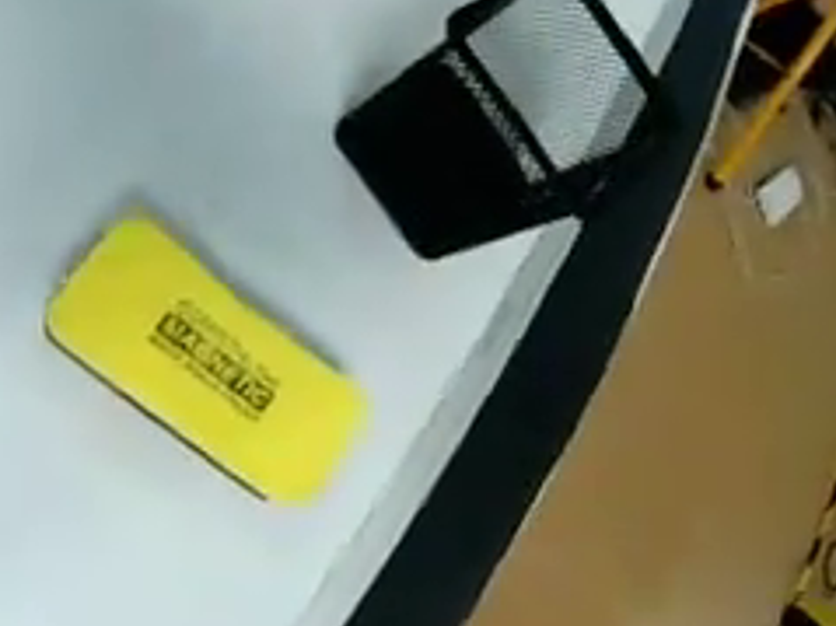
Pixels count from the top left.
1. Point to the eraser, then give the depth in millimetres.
(208, 358), 239 mm
